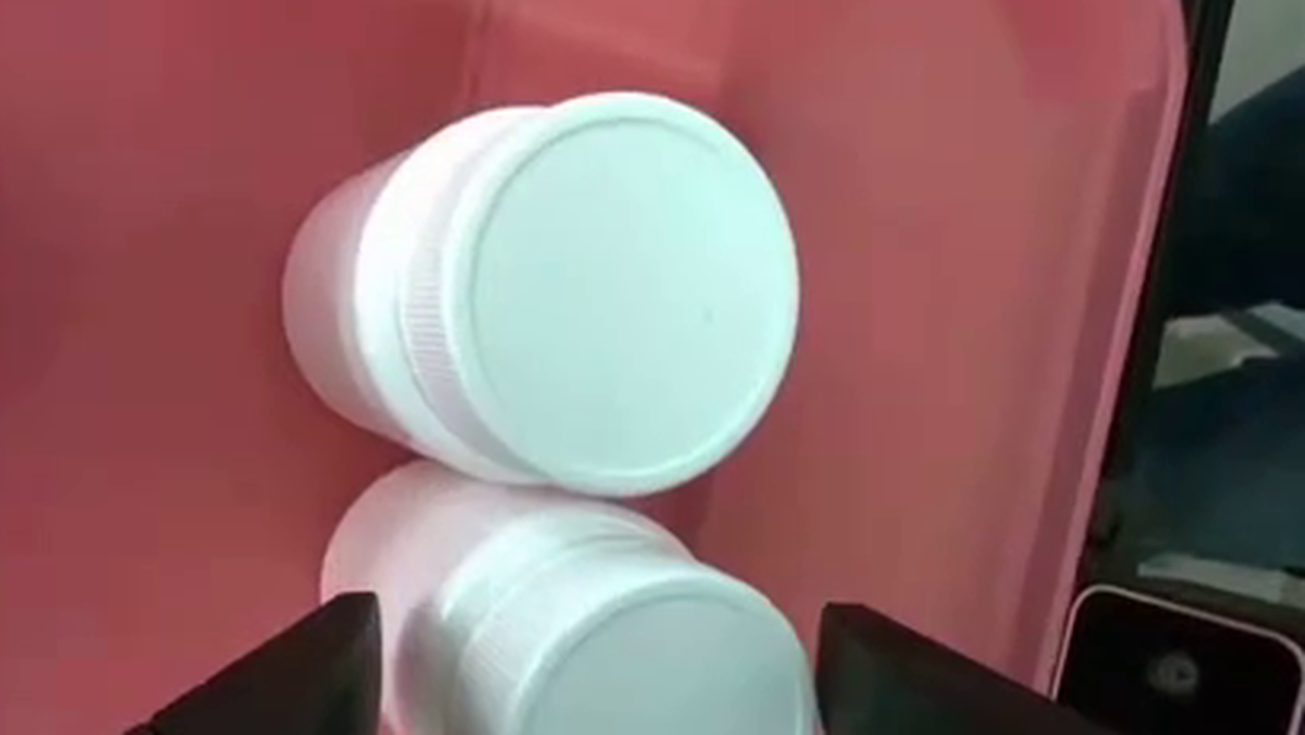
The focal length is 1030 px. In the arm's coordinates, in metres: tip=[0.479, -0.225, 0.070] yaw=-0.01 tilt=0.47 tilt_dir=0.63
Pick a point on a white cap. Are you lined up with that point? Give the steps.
White cap: at (603, 278)
Where the gripper would land: (618, 656)
Gap right in the image: about -0.009 m
Gap up in the image: about 0.038 m
Image right, in the arm's axes = (cos(yaw), sin(yaw)) = (cos(-0.01), sin(-0.01)) = (1.000, -0.010)
Image up, in the arm's axes = (-sin(yaw), cos(yaw)) = (0.010, 1.000)
Move = gap right * image right + gap up * image up = -0.009 * (1.000, -0.010) + 0.038 * (0.010, 1.000) = (-0.009, 0.038) m
Target = tip + move = (0.479, -0.225) + (-0.009, 0.038) = (0.470, -0.187) m
Distance to move = sqrt((-0.009)^2 + 0.038^2) = 0.039 m
Lined up (within 0.02 m)? 0.039 >= 0.02, so no
